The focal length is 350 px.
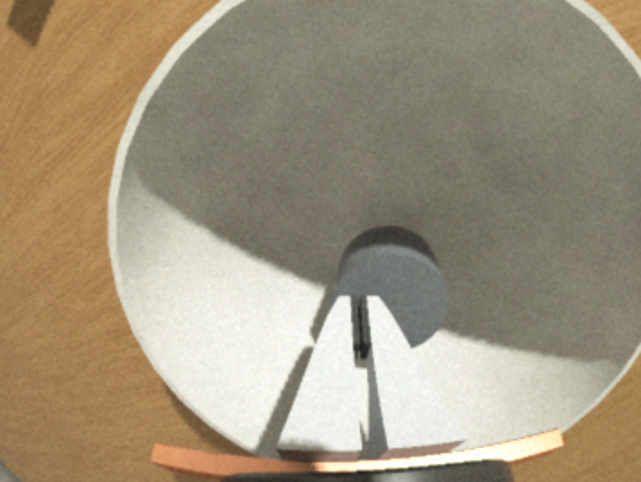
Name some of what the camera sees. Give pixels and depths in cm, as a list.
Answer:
- cylinder (396, 278): 11.7 cm
- bowl (419, 142): 12.8 cm

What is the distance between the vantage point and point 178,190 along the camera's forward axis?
10.4 cm

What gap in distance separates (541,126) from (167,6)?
0.160m

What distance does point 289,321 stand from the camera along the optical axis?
148mm

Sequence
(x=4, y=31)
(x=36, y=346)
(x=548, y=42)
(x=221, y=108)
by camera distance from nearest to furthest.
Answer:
(x=548, y=42), (x=221, y=108), (x=4, y=31), (x=36, y=346)

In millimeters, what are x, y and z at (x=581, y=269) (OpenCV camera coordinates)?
(96, 13, 106)

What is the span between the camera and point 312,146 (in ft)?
0.428

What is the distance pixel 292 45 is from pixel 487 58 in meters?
0.059

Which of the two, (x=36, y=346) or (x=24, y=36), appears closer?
(x=24, y=36)

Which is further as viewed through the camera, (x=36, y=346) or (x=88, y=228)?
(x=36, y=346)

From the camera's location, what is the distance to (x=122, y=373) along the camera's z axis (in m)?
0.215

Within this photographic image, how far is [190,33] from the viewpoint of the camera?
0.204ft

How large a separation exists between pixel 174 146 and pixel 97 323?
0.174 m

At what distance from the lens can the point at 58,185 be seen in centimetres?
16.5

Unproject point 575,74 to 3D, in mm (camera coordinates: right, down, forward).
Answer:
(70, -44, 71)

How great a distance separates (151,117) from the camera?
0.074m

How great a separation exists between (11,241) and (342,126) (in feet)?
0.815

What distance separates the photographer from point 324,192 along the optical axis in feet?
0.463
